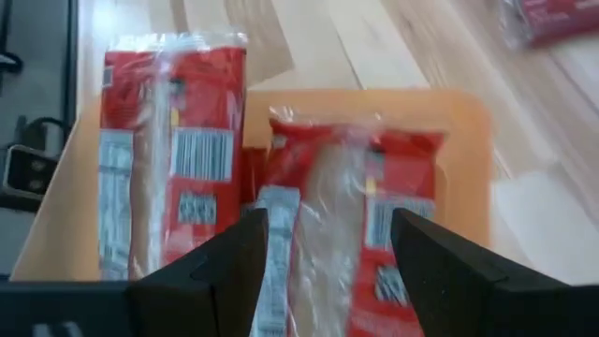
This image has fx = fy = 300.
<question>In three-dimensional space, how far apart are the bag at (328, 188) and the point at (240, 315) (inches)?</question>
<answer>3.7</answer>
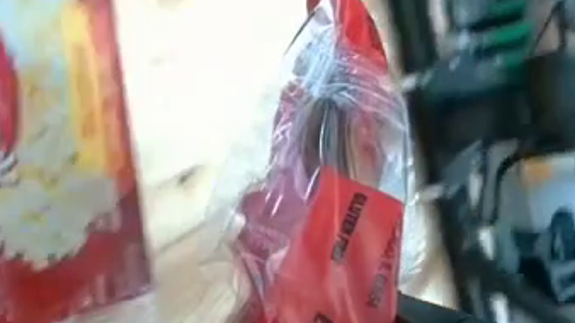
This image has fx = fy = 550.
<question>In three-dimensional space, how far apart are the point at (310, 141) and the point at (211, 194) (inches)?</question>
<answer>9.3</answer>
